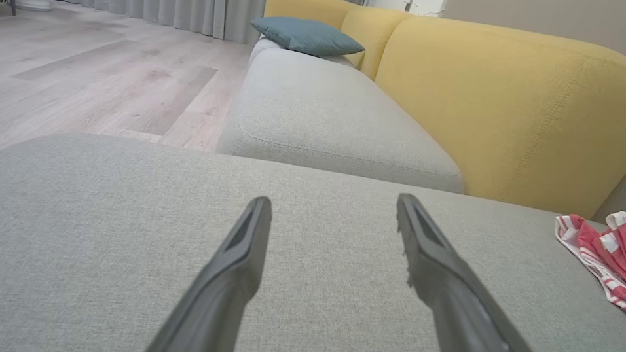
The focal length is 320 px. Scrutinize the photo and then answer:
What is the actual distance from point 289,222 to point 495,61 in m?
0.732

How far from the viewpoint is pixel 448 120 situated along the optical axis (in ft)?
2.979

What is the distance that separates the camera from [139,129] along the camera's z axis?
1242 millimetres

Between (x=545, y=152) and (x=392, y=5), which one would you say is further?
(x=392, y=5)

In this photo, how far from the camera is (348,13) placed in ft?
8.505

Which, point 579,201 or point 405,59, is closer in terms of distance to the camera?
point 579,201

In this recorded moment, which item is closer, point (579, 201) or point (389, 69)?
point (579, 201)

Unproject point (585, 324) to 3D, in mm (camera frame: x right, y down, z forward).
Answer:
(271, 148, 293)

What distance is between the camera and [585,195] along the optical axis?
68.0 centimetres

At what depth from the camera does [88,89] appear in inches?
57.16

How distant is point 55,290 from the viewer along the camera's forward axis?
0.220 meters

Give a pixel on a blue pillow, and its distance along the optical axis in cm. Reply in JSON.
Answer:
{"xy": [306, 35], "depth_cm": 163.0}

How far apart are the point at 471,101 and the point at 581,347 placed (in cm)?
68.4

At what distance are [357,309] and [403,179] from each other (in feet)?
1.518

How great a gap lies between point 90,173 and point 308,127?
415 millimetres

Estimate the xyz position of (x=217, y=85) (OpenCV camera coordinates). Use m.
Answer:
(-0.574, -0.550, 1.976)

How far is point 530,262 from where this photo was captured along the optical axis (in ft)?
1.188

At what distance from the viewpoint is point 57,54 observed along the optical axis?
5.793 ft
